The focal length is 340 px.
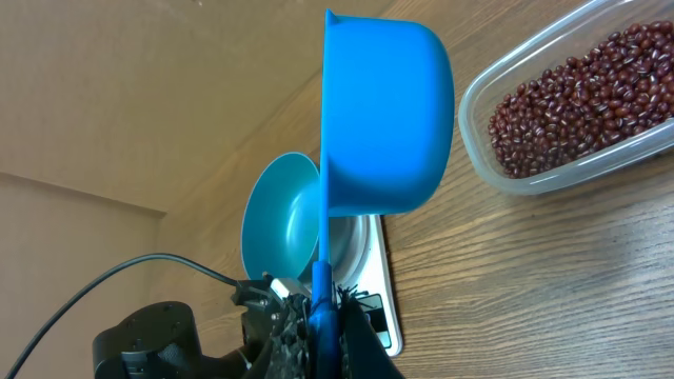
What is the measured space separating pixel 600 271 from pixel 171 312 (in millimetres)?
331

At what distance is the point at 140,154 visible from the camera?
0.790 meters

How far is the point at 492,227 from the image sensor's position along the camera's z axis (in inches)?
12.63

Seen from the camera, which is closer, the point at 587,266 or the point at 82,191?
the point at 587,266

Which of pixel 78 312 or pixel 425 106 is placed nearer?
pixel 425 106

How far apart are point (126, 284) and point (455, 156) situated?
93.8cm

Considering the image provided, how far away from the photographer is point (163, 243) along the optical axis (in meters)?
0.980

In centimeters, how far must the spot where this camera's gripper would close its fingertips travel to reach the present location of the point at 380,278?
28.9

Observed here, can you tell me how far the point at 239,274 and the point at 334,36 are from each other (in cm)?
58.9

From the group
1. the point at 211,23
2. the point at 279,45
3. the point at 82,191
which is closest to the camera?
the point at 211,23

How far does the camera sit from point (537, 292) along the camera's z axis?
11.01 inches

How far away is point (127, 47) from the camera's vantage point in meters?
0.555

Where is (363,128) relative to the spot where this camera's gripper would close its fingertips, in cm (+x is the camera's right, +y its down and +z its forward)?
(0.9, -5.3, 1.1)

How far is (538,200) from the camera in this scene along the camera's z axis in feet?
0.975

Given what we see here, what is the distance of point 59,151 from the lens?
2.476ft

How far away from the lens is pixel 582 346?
0.249m

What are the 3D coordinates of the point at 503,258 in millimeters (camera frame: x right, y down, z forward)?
(153, 63, 306)

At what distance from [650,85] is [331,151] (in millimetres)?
251

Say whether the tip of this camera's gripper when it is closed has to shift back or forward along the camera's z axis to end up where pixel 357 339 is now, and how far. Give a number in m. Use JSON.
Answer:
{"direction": "back", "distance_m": 0.028}

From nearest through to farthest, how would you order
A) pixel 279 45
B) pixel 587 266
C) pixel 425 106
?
pixel 425 106, pixel 587 266, pixel 279 45

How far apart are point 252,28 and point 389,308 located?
1.530 ft

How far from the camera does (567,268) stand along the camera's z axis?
0.882 ft

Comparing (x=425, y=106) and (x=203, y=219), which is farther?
(x=203, y=219)

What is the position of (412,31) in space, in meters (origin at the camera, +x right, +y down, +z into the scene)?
(0.025, -0.051, 0.111)

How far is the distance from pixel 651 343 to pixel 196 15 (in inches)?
24.81

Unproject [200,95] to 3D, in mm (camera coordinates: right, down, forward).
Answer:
(-256, -178, 654)

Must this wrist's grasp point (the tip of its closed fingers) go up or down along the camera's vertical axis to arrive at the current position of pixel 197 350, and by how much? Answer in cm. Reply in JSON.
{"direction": "down", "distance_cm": 9.0}
